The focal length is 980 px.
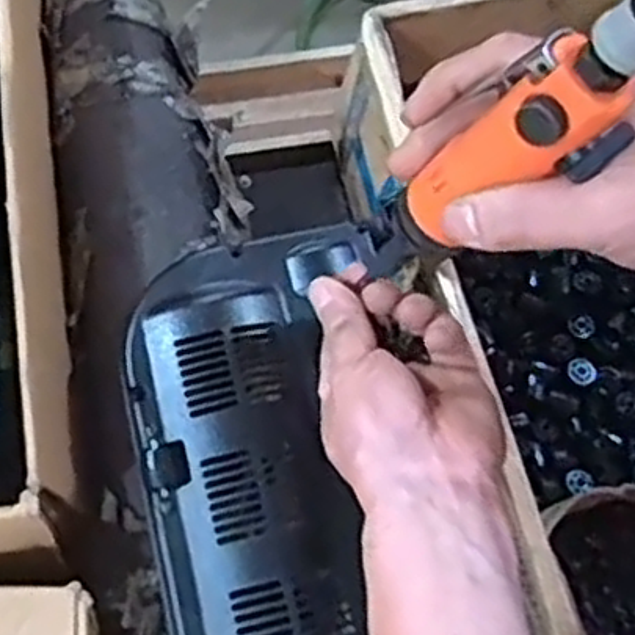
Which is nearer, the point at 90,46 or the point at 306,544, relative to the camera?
the point at 306,544

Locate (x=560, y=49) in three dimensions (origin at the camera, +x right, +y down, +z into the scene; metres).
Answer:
(0.090, -0.100, 0.368)

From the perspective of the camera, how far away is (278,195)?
89.2 cm

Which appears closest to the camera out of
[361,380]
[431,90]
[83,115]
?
[431,90]

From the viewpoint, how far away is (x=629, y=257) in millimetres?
406

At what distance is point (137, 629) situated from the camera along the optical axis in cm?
56.9

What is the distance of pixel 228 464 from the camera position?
554mm

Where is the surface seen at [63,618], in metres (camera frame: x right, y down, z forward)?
(-0.133, 0.156, 0.520)

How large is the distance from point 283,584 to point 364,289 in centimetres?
16.1

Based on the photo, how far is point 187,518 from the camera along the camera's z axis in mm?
545

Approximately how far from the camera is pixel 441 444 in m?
0.487

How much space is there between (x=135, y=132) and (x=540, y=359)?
35.9 centimetres

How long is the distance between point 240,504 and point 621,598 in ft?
1.129

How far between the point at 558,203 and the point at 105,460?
340 millimetres

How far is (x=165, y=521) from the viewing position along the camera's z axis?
54.6 cm

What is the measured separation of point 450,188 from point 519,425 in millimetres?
390

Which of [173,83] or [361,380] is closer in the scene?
[361,380]

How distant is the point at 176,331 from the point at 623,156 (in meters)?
0.281

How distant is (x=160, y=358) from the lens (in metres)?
0.570

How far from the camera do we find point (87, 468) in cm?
61.7

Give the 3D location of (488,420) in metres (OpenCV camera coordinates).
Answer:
(0.083, 0.049, 0.502)

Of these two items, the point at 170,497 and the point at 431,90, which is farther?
the point at 170,497

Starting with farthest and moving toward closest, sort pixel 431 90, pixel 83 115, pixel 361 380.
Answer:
1. pixel 83 115
2. pixel 361 380
3. pixel 431 90
